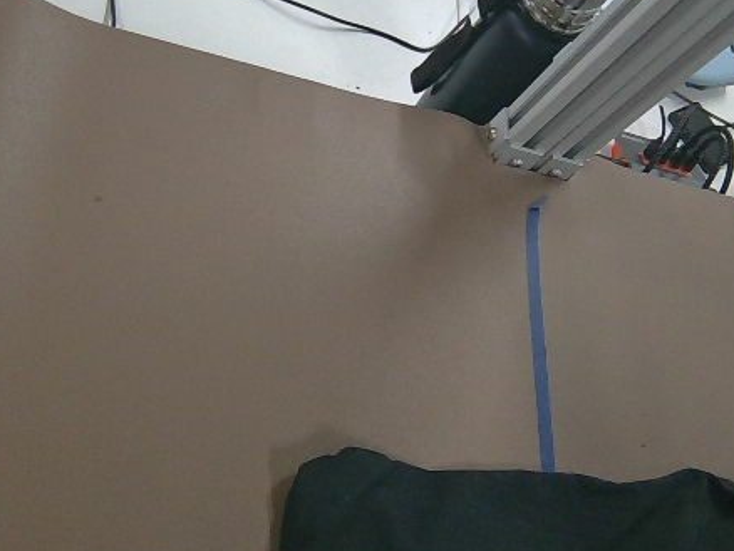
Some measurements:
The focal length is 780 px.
Query: How far away does the surface at 69,131 sit from the point where this was shot?
Result: 43.2 centimeters or so.
Query: Which is farther out, the surface at 553,521 or the surface at 691,108?
Result: The more distant is the surface at 691,108.
Query: Which has the larger distance to the camera, the surface at 334,268 or the surface at 42,365?
Result: I think the surface at 334,268.
